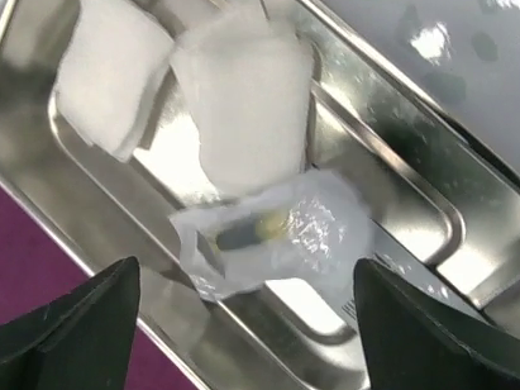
Robot, how far are your fingertips from the shiny steel tray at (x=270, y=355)? Round it. -> approx. 12 centimeters
